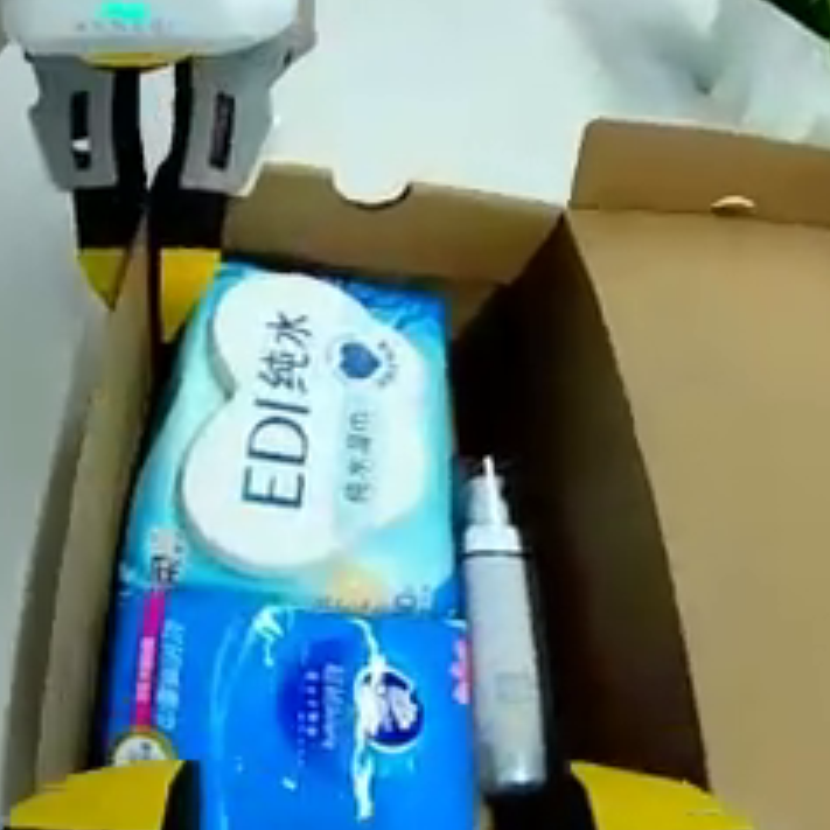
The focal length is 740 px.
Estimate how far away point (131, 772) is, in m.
0.100
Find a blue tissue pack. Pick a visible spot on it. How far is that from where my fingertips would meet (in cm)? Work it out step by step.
Where the fingertips would meet: at (412, 739), depth ≈ 12.8 cm
Blue tissue pack: at (295, 485), depth ≈ 21.5 cm
Ahead = object depth - fingertip depth = 21.5 - 12.8 = 8.7 cm
Right of the fingertips ≈ -2.7 cm
Down from the fingertips ≈ -4.1 cm
Straight-line distance = √(ahead² + right² + down²) = √(8.7² + (-2.7)² + (-4.1)²) = 10.0 cm
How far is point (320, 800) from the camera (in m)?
0.167
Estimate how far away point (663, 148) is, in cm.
24.8
